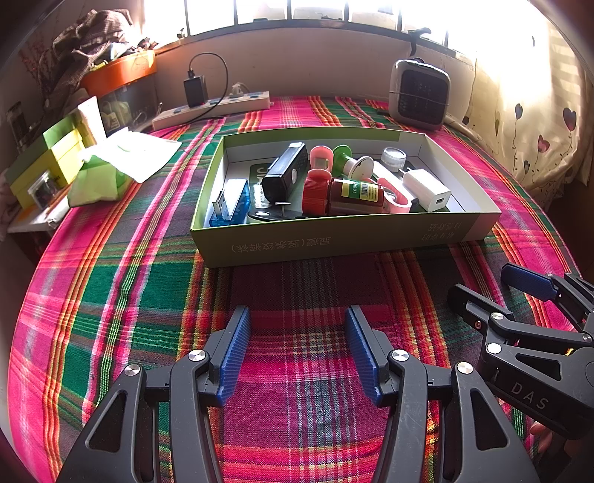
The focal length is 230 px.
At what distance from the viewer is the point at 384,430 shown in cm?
8.4

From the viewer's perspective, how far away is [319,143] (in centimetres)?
23.1

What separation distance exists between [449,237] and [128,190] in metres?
0.348

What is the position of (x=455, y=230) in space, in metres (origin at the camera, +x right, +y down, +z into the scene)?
(0.124, -0.017, 0.146)

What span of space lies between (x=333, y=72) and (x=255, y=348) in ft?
2.038

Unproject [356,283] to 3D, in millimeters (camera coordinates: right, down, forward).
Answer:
(38, 20, 141)

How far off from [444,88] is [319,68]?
1.050ft

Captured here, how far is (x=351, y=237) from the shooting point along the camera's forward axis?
13.8cm

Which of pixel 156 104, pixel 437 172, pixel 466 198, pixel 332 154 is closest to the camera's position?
pixel 332 154

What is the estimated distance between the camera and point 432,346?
0.363ft

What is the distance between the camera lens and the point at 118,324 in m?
0.118

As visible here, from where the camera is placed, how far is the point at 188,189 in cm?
21.2

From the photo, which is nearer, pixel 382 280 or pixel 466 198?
pixel 382 280

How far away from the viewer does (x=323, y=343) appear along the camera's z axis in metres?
0.117

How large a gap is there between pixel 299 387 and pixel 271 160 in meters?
0.218

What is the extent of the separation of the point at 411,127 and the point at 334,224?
0.370 m

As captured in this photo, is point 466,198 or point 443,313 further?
point 466,198

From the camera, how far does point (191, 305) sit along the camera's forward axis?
131 millimetres

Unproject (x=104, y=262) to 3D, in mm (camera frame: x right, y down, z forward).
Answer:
(-174, 9, 153)

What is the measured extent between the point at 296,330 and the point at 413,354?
0.230 feet

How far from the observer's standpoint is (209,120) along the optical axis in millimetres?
363

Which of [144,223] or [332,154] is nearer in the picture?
[332,154]

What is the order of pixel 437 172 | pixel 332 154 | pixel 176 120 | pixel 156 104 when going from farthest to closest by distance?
pixel 156 104, pixel 176 120, pixel 437 172, pixel 332 154
